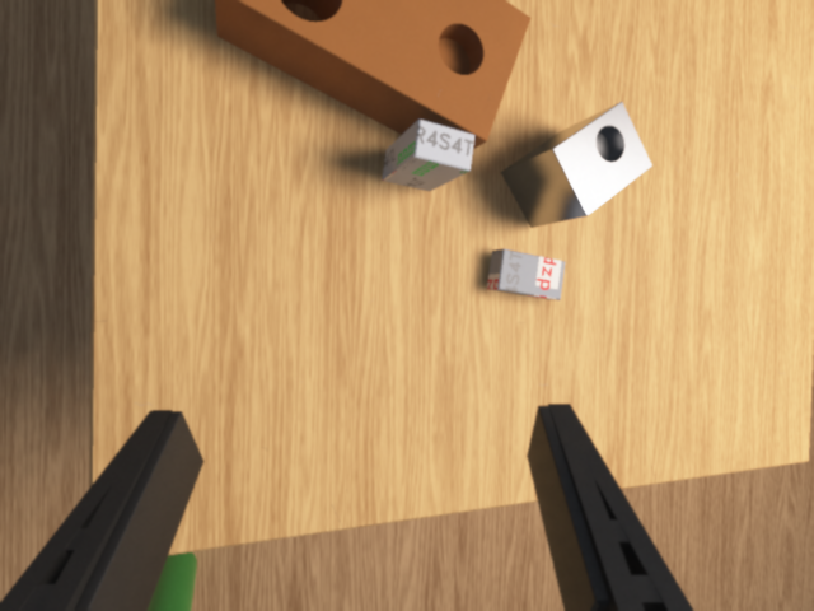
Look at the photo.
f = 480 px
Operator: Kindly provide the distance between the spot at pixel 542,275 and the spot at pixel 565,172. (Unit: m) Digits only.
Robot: 0.08
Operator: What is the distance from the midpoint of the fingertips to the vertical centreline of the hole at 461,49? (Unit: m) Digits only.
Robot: 0.20
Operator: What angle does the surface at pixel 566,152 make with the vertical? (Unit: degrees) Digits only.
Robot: 90
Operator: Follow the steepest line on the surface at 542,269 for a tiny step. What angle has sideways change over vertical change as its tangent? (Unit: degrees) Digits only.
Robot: 90
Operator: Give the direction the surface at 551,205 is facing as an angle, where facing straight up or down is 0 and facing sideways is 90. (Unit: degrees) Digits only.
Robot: 90
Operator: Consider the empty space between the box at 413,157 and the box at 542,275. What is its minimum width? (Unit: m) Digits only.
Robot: 0.06
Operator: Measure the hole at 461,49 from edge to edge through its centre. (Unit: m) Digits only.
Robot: 0.03
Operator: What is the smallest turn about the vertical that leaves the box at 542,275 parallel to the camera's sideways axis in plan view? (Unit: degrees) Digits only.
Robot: 9
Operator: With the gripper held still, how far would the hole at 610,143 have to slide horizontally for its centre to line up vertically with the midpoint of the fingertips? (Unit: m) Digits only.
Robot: 0.24
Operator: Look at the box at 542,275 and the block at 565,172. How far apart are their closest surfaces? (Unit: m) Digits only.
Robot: 0.02
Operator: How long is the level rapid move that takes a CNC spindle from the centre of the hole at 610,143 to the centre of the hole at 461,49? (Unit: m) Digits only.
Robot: 0.11
